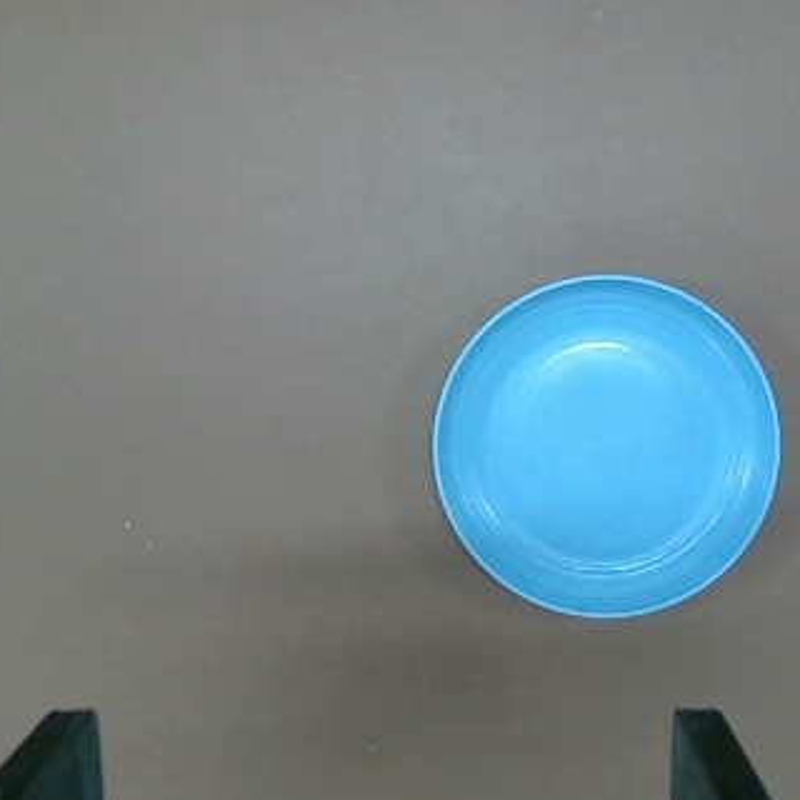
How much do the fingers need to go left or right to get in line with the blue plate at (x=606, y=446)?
right 4.0 inches
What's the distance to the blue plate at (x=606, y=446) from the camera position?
22.4 inches
